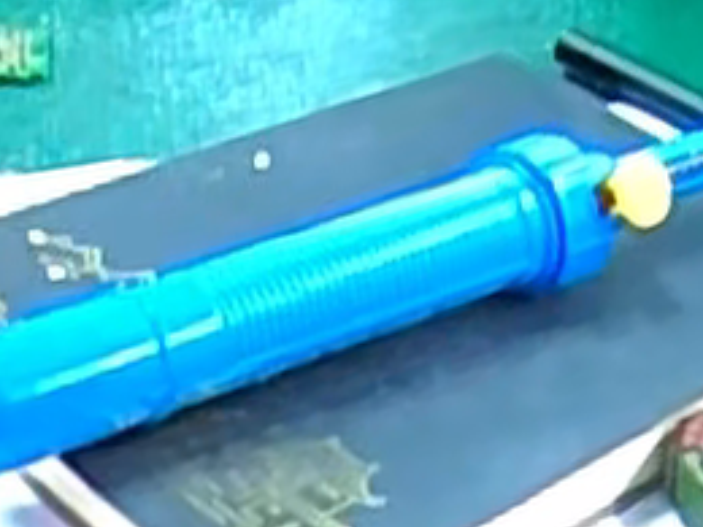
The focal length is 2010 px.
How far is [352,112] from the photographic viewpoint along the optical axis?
0.533 m

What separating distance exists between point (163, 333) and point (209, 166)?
0.362 feet

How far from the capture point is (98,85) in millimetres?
552

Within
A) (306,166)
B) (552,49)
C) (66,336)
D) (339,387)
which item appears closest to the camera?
(66,336)

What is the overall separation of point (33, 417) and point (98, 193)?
0.119m

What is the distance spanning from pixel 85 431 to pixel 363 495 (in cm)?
5.4

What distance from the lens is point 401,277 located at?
41.5 cm

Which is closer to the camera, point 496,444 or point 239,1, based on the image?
point 496,444

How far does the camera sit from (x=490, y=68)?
1.850 ft

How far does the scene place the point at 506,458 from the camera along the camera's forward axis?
0.395 meters

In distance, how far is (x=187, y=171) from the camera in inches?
19.17

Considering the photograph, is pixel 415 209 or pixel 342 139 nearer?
pixel 415 209

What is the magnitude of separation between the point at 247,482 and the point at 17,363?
0.052 meters

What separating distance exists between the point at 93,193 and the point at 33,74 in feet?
0.250

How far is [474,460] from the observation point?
39.5cm

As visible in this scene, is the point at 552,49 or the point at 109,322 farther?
the point at 552,49

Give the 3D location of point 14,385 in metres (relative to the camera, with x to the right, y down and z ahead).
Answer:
(-0.061, 0.022, 0.365)

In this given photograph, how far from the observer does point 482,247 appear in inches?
16.88

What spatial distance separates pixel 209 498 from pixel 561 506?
0.069m

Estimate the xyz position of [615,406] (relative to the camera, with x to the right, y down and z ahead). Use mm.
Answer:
(54, 30, 417)

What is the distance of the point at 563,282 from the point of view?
1.465 ft

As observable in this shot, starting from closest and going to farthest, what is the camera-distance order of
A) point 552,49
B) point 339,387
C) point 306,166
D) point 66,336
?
point 66,336 < point 339,387 < point 306,166 < point 552,49

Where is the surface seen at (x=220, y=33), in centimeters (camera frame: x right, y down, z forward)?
(-3.9, -6.8, 59.1)
